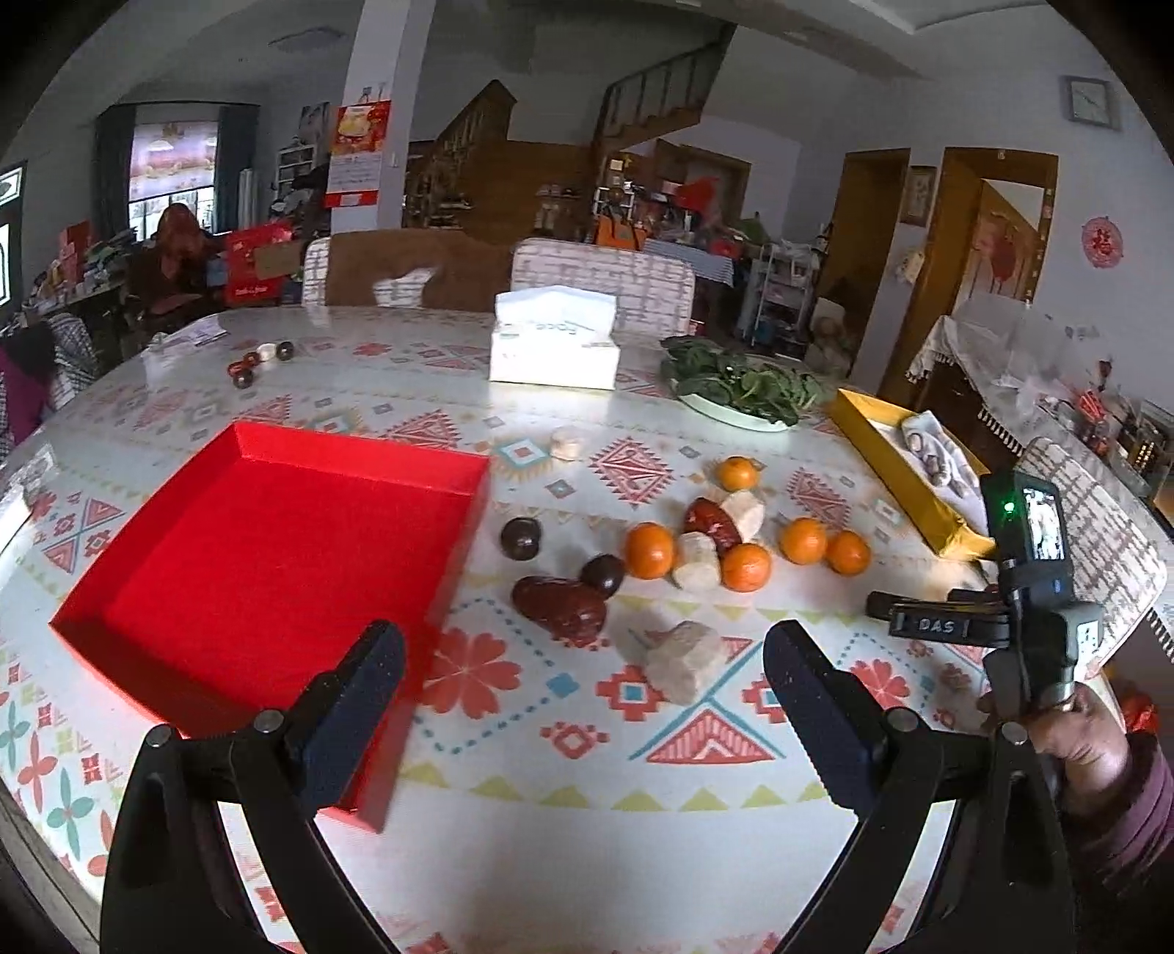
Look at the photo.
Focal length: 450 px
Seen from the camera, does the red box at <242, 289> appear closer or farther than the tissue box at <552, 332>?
farther

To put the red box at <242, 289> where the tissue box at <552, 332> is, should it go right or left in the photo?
right

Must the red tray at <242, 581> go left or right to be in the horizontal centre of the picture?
right

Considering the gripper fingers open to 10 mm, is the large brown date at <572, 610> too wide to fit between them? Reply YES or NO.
YES

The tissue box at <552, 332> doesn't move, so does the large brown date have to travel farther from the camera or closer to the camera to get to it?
farther

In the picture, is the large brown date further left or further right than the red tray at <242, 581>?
right

